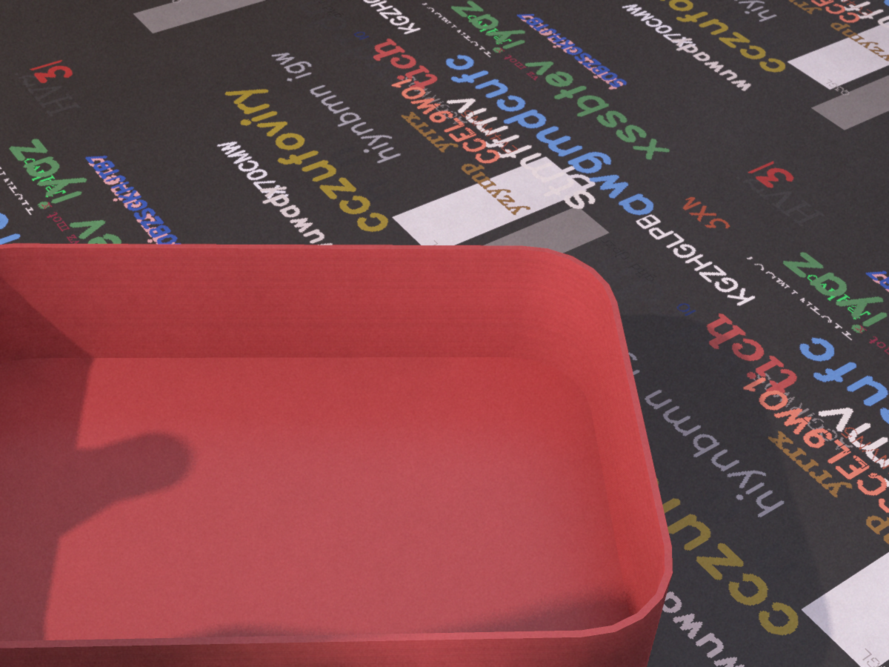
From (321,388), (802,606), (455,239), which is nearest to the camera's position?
(802,606)

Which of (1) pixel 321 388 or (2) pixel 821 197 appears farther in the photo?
(2) pixel 821 197

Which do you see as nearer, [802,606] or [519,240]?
[802,606]

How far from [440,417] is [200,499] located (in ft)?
0.374

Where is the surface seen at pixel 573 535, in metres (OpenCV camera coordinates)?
(0.054, 0.085, 0.579)

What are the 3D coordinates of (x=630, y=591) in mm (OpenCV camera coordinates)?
(74, 102, 550)

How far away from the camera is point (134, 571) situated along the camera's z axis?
55.3cm

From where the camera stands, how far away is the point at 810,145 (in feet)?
2.629

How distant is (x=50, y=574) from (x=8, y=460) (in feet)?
0.217

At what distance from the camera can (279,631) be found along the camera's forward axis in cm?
53.7

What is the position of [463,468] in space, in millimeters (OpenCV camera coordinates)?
(8, 59, 602)

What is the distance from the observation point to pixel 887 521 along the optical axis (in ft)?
1.961

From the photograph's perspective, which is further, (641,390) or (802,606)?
(641,390)

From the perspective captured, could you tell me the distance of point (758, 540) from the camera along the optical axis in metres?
0.586

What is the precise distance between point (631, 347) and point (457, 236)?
0.378ft

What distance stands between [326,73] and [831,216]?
1.003 ft

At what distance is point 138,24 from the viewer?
33.72 inches

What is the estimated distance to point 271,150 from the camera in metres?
0.769

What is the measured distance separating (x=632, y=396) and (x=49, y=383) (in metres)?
0.265

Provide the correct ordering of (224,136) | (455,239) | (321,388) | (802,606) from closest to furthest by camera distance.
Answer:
(802,606) → (321,388) → (455,239) → (224,136)

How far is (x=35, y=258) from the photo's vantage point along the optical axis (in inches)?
23.48

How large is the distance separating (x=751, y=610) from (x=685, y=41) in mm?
437

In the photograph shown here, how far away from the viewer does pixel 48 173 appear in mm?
743
